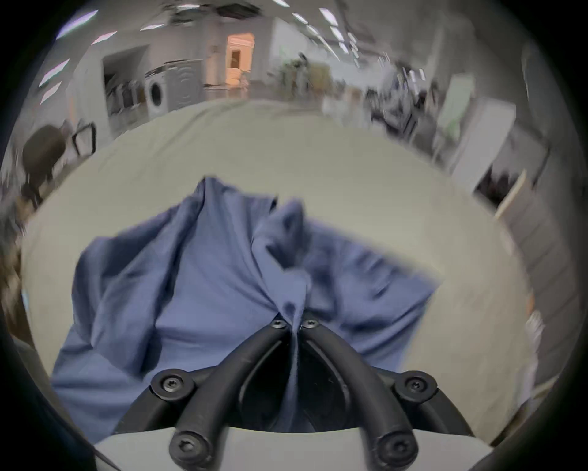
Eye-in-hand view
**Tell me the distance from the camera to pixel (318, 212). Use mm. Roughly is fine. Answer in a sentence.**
That's 225 mm.

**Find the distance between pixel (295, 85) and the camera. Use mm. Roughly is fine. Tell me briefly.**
Somewhere near 4068 mm.

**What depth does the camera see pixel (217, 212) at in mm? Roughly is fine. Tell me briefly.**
Looks like 175 mm.

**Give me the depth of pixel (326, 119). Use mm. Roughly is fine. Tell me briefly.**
Maybe 576 mm.

